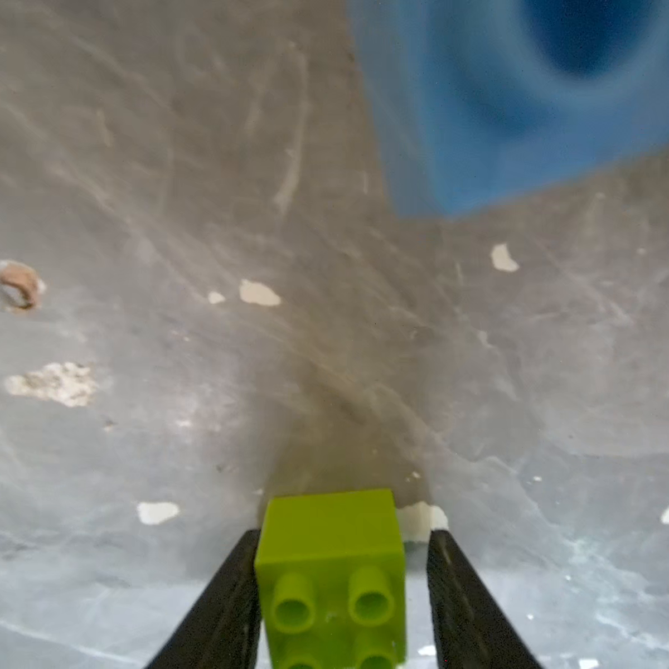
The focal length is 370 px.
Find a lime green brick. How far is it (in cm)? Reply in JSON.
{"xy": [329, 565], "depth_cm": 7.9}
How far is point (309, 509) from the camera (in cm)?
9.0
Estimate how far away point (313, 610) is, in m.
0.077
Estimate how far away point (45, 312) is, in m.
0.082
